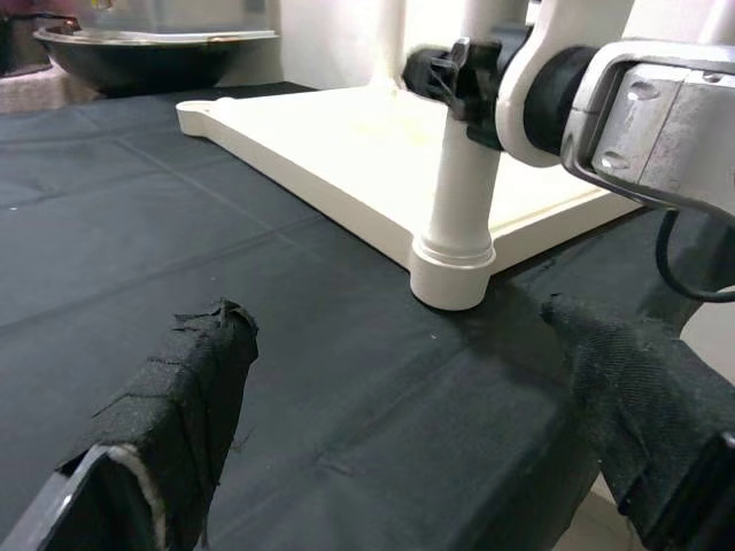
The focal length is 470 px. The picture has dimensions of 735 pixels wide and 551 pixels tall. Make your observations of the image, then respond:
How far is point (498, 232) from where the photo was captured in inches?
13.45

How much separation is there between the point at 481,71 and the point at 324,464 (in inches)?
7.71

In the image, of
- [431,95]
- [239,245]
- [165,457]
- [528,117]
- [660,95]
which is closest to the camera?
[165,457]

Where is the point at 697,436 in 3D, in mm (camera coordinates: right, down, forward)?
(43, 21, 61)

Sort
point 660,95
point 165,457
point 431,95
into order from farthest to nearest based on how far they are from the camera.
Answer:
point 431,95, point 660,95, point 165,457

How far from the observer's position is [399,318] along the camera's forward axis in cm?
30.2

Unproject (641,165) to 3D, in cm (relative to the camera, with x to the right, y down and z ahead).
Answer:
(9.4, -3.8, 15.9)

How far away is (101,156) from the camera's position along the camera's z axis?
0.53 meters

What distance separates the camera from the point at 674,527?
2.57 inches

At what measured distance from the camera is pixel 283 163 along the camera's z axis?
1.545 feet

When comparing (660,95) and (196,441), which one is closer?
(196,441)

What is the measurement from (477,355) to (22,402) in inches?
9.42

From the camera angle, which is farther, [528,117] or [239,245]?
[239,245]

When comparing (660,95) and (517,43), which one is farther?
(517,43)

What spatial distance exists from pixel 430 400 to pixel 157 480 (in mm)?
195

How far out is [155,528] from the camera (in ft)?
0.21

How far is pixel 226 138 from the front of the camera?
572mm

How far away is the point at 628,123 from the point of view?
0.526 ft

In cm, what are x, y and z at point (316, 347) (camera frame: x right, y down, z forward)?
(-3.0, 4.2, 27.5)

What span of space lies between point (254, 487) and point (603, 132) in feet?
0.65

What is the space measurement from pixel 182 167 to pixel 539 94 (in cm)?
42.8

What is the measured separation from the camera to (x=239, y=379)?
0.298ft

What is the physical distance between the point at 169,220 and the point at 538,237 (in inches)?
12.22
